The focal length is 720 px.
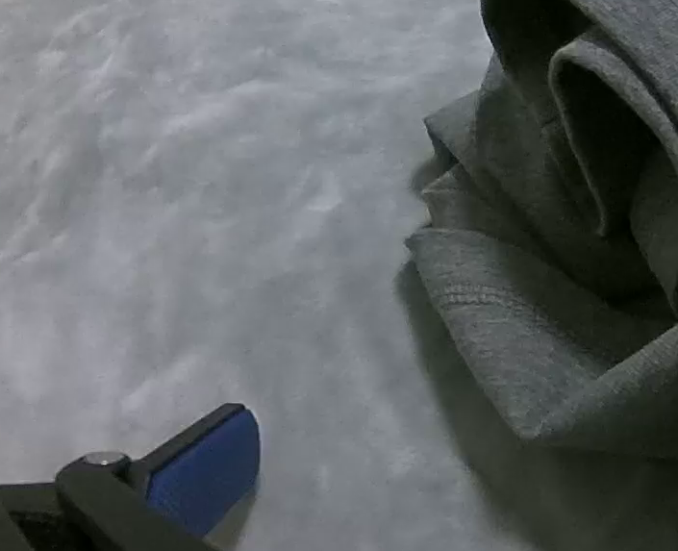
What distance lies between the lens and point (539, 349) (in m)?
0.16

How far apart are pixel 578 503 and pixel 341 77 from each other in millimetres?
185

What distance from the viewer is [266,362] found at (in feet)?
0.61

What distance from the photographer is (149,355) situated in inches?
7.50

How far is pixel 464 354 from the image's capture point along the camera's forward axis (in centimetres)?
16.6

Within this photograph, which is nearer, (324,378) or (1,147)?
(324,378)

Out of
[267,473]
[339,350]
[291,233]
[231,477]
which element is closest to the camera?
[231,477]

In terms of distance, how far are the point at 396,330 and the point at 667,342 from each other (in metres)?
0.09

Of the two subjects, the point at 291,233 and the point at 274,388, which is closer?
the point at 274,388

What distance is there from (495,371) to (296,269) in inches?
2.84

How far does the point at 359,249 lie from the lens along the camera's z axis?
0.684 ft

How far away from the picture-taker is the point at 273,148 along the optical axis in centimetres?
24.4

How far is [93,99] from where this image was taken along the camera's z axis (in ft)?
0.90

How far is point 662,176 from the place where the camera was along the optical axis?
14.0cm

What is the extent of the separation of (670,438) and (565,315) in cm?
4.8

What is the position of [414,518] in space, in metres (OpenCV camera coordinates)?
(0.015, 0.054, 0.152)

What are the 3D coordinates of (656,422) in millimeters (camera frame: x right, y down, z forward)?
(59, 29, 125)

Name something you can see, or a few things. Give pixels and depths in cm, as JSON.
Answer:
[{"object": "bed", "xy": [178, 116], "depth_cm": 26.2}]
